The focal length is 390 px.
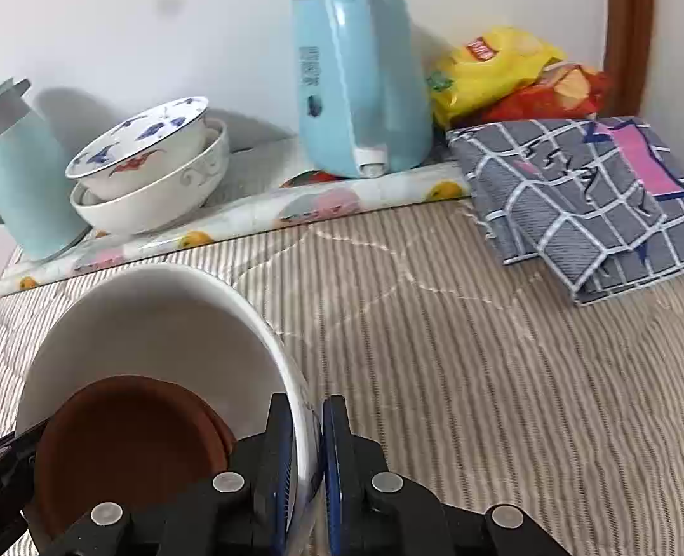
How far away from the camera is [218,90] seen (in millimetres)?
446

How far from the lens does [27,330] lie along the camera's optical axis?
338 mm

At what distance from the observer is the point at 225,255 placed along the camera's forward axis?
364mm

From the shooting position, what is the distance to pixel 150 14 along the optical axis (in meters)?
0.353

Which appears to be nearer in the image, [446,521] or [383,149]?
[446,521]

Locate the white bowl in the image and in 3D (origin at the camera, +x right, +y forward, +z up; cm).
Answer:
(147, 318), at (-7.1, 13.1, -1.4)

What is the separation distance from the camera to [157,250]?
0.368 m

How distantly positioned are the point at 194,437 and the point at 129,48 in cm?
48.5

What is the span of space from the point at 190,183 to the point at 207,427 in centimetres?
29.6

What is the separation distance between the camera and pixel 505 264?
12.36 inches

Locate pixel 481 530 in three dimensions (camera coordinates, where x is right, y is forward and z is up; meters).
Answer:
(0.030, 0.065, -0.051)

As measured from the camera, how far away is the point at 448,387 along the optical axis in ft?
0.823

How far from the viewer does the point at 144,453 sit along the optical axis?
0.110 m

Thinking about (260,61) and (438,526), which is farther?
(260,61)

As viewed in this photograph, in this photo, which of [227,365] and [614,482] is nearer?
[227,365]

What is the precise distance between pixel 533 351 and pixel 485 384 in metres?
0.048

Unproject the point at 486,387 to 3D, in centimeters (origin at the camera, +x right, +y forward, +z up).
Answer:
(10.0, 24.7, -7.3)

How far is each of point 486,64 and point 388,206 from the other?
0.217 meters
